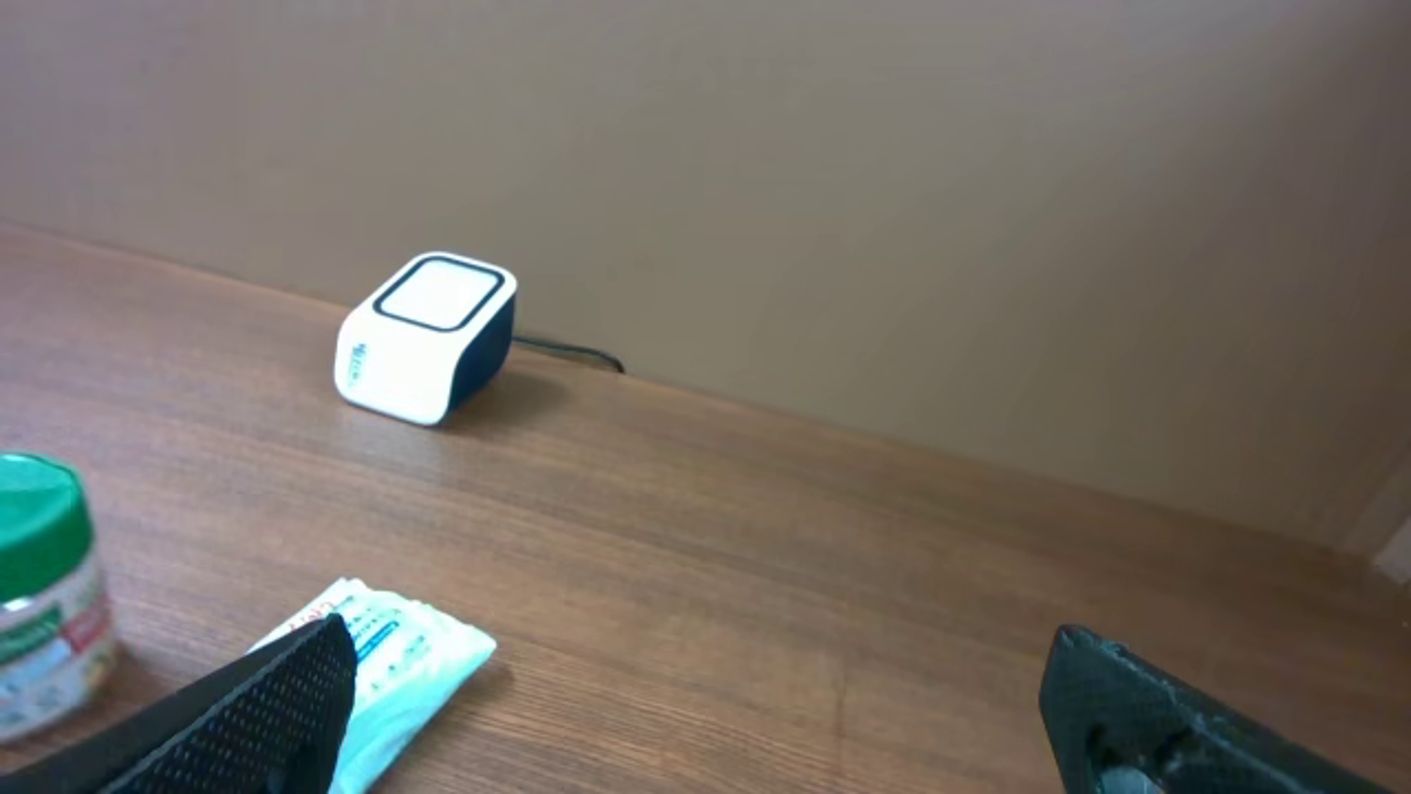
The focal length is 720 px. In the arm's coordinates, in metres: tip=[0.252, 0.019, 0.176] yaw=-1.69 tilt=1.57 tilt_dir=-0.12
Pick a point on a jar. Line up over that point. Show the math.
Jar: at (56, 625)
Going straight down, the gripper lands: below the picture
Error right in the picture ~ -0.197 m
Error up in the picture ~ 0.116 m
Picture right, in the arm's axes = (cos(yaw), sin(yaw)) = (cos(-1.69), sin(-1.69)) = (-0.119, -0.993)
Picture up, in the arm's axes = (-sin(yaw), cos(yaw)) = (0.993, -0.119)
Move = error right * picture right + error up * picture up = -0.197 * (-0.119, -0.993) + 0.116 * (0.993, -0.119) = (0.139, 0.182) m
Goal = tip + move = (0.252, 0.019) + (0.139, 0.182) = (0.391, 0.201) m
Distance to move = sqrt(0.139**2 + 0.182**2) = 0.229 m
Lined up already (within 0.02 m)? 0.229 >= 0.02, so no
